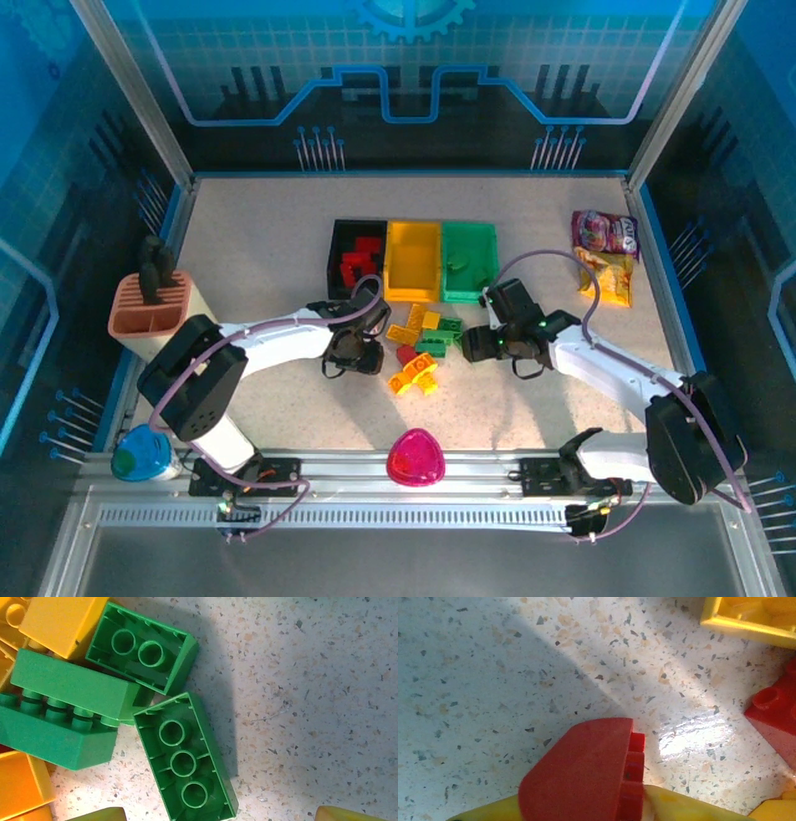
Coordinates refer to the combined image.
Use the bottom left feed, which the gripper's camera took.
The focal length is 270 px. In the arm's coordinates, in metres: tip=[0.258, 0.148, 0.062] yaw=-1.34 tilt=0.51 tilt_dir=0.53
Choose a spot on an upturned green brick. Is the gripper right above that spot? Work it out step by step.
Upturned green brick: at (185, 764)
Where the gripper would land: (231, 796)
Offset right in the picture ≈ -0.023 m
Offset up in the picture ≈ 0.015 m
Picture right, in the arm's axes = (cos(yaw), sin(yaw)) = (cos(-1.34), sin(-1.34)) = (0.229, -0.973)
Picture up, in the arm's axes = (-sin(yaw), cos(yaw)) = (0.973, 0.229)
Move = offset right × picture right + offset up × picture up = -0.023 × (0.229, -0.973) + 0.015 × (0.973, 0.229) = (0.009, 0.026) m
Goal = tip + move = (0.258, 0.148) + (0.009, 0.026) = (0.267, 0.174) m
Length of the move = √(0.009² + 0.026²) = 0.028 m
Lined up (within 0.02 m)? 0.028 ≥ 0.02, so no
